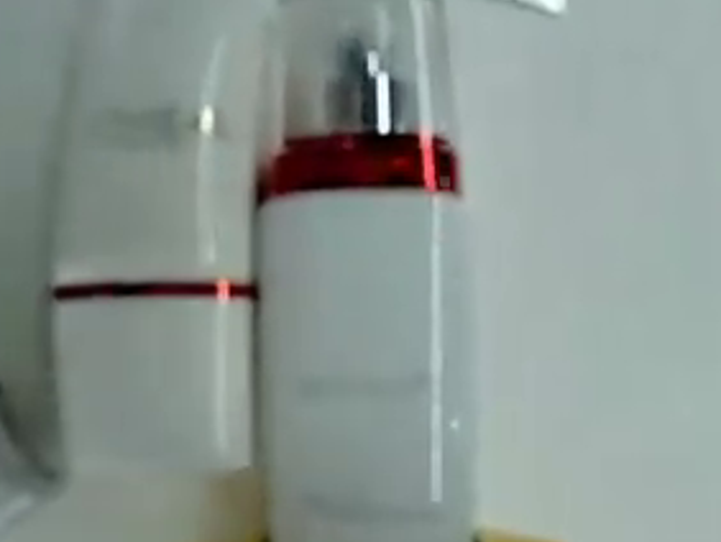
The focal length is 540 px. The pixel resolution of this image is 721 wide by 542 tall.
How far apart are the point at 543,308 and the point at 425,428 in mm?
71

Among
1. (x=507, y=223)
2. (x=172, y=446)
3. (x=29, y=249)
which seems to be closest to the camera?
(x=172, y=446)

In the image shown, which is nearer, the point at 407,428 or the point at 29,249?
the point at 407,428

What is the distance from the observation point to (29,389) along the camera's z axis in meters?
0.11

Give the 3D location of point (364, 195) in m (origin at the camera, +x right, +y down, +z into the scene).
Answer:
(0.001, -0.013, 0.094)

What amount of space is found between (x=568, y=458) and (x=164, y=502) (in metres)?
0.11

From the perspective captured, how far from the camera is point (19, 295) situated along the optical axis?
0.11 metres

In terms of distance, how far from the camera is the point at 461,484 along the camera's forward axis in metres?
0.09

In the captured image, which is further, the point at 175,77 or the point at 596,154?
the point at 596,154

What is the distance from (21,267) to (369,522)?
98mm

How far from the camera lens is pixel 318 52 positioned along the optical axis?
103 millimetres

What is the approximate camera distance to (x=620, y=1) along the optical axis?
0.565 feet

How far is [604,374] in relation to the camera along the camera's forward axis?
14.7cm

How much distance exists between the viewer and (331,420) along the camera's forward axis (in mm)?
88

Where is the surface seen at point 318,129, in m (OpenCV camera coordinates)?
(-0.008, -0.027, 0.100)

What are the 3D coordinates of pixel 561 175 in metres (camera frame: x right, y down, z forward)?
(0.060, -0.029, 0.151)

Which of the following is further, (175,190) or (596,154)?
(596,154)

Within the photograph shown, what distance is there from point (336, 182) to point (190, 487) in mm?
78

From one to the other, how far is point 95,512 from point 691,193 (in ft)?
0.70

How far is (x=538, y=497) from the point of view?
0.14 meters

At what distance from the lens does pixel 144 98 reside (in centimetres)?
9.5

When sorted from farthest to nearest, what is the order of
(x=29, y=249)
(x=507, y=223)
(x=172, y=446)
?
1. (x=507, y=223)
2. (x=29, y=249)
3. (x=172, y=446)
